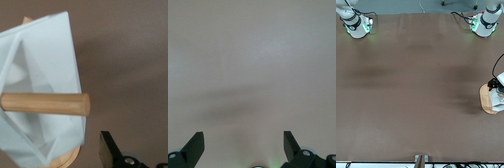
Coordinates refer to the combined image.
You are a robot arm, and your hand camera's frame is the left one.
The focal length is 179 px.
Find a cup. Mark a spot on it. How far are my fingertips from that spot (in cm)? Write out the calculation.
Where the fingertips would meet: pixel (47, 141), depth ≈ 16.4 cm
Cup: pixel (43, 63), depth ≈ 11.0 cm
Ahead = object depth - fingertip depth = 11.0 - 16.4 = -5.4 cm
Right of the fingertips ≈ 0.1 cm
Down from the fingertips ≈ -6.9 cm
Total distance = sqrt(ahead^2 + right^2 + down^2) = sqrt((-5.4)^2 + 0.1^2 + (-6.9)^2) = 8.8 cm
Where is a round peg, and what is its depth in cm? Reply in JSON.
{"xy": [52, 103], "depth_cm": 7.4}
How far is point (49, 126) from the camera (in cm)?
11.5
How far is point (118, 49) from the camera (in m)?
0.36
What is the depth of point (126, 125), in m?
0.36
